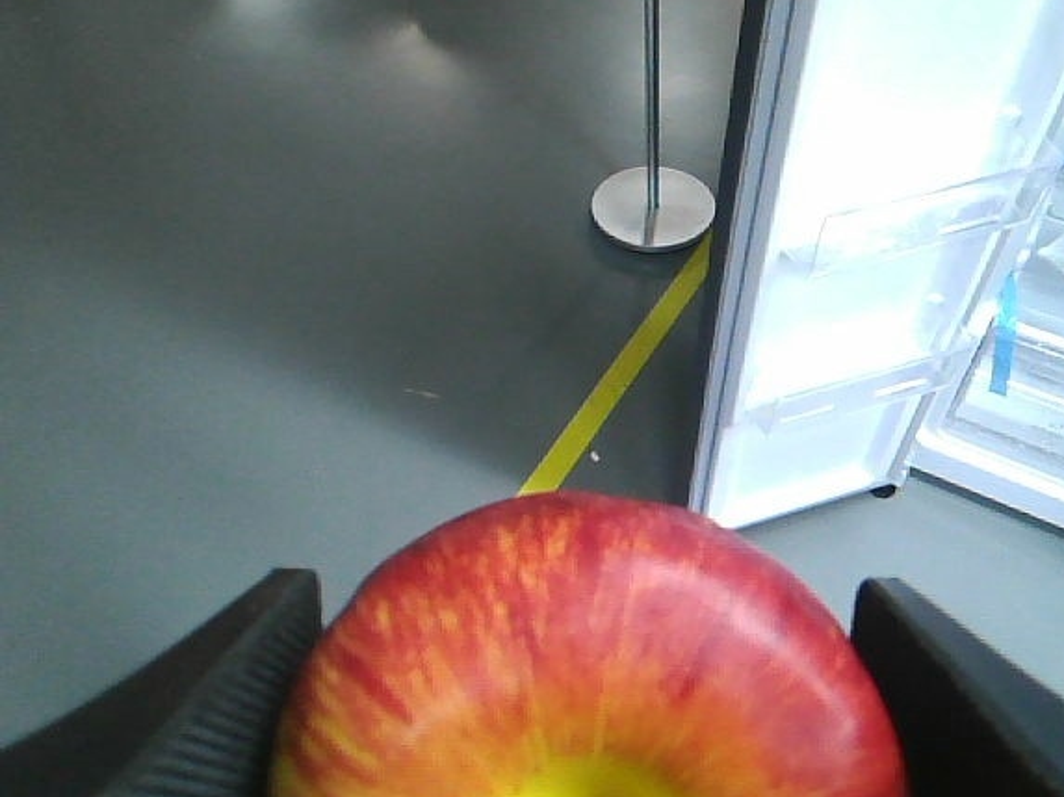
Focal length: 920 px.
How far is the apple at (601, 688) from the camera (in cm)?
9.7
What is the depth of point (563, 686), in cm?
9.2
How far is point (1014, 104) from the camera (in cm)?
94.3
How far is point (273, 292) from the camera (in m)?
1.897
